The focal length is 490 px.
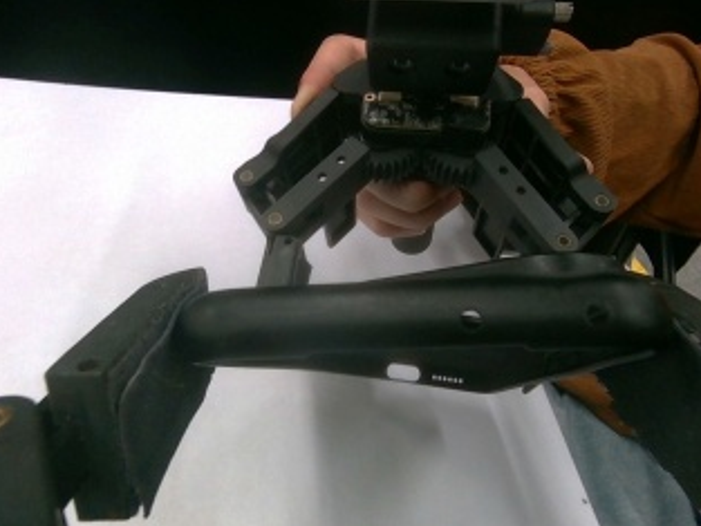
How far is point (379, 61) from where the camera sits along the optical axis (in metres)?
0.168

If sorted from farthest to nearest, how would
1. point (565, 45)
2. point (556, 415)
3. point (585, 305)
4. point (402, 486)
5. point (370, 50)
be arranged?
point (565, 45)
point (556, 415)
point (402, 486)
point (370, 50)
point (585, 305)

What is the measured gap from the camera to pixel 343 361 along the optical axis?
0.297 feet

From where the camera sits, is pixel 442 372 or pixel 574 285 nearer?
pixel 574 285

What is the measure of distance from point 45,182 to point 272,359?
0.346 meters

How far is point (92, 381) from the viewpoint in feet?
0.211

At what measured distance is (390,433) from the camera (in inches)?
9.06

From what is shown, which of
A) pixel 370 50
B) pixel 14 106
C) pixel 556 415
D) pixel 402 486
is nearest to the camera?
pixel 370 50

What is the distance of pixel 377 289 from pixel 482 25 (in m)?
0.115

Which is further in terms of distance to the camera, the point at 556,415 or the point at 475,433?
the point at 556,415

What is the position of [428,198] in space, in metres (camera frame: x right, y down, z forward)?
(0.034, -0.028, 0.210)

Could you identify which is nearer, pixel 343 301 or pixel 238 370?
pixel 343 301

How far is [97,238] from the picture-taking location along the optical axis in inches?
12.31

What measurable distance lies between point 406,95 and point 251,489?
171mm

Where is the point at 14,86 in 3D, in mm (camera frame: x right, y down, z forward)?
(-319, -168, 460)

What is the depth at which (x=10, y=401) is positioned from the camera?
6.5cm

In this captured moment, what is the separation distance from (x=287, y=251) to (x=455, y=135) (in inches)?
2.98

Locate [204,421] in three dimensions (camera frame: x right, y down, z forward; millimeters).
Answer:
(-67, 73, 222)

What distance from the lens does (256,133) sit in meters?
0.447

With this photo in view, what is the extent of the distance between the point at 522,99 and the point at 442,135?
3.6cm

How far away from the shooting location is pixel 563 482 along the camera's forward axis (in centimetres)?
22.1

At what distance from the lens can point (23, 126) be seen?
406 mm

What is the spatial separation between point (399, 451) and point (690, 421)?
0.166 metres
